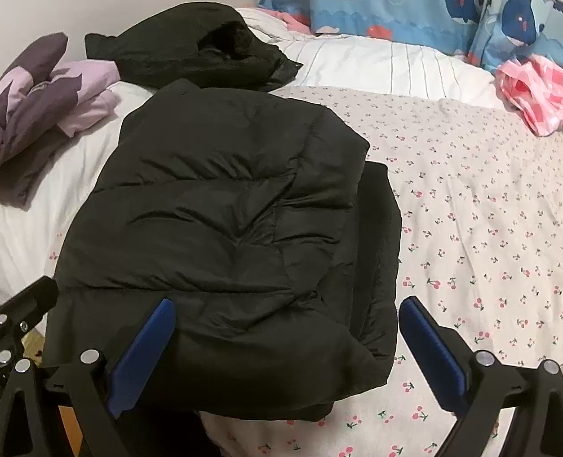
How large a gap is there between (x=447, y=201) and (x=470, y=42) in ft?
3.085

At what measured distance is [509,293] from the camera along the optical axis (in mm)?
253

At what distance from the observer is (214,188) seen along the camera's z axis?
19.7 cm

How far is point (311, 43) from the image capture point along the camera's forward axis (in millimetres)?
787

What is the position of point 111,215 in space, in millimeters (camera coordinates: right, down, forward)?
(-133, -9, 188)

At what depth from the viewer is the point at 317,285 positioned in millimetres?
184

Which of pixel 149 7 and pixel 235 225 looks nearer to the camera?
pixel 235 225

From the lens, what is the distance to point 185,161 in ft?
0.686

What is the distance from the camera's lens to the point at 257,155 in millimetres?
203

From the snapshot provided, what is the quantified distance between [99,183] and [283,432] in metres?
0.293

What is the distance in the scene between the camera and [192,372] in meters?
0.126

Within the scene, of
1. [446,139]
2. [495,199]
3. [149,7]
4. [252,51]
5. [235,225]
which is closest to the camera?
[235,225]

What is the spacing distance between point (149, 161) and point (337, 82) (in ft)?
1.988

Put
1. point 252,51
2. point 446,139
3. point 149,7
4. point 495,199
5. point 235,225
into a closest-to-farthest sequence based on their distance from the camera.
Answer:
point 235,225 → point 495,199 → point 446,139 → point 252,51 → point 149,7

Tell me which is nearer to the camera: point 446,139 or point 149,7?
point 446,139

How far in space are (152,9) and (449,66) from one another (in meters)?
1.142

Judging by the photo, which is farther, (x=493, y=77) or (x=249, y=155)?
(x=493, y=77)

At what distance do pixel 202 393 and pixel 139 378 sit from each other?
6.8 cm

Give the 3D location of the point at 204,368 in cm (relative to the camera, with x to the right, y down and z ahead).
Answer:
(-4.0, 7.3, 12.7)

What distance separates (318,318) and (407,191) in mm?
305

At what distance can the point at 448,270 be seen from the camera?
298 millimetres

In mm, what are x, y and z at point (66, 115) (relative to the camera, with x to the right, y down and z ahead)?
(-356, -183, 325)

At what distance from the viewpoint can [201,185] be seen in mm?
198
